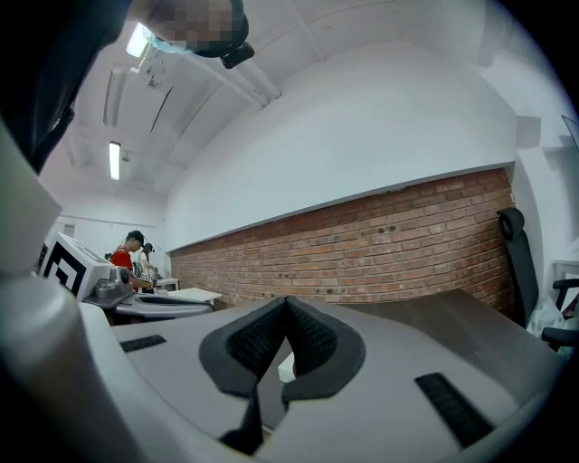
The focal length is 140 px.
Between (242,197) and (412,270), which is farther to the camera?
(242,197)

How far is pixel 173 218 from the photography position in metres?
2.646

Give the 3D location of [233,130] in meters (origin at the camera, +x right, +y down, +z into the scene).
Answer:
(-0.737, -1.328, 1.566)

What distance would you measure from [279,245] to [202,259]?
1488 mm

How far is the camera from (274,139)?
44.13 inches

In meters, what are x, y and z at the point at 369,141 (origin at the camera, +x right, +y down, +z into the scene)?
(0.512, -0.540, 0.696)

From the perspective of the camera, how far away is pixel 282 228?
1.139m

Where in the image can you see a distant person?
(122, 259)

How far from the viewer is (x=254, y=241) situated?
4.262 ft

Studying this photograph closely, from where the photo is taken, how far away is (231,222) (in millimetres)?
1312

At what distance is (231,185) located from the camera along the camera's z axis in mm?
1389

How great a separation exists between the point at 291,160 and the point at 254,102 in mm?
1017

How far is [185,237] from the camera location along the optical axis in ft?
6.736

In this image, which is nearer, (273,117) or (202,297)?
(273,117)

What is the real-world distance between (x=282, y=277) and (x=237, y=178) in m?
1.077

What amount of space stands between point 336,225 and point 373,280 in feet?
1.425

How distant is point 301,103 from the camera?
1006 mm

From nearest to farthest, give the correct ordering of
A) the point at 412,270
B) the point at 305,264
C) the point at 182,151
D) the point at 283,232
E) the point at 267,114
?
1. the point at 412,270
2. the point at 305,264
3. the point at 283,232
4. the point at 267,114
5. the point at 182,151
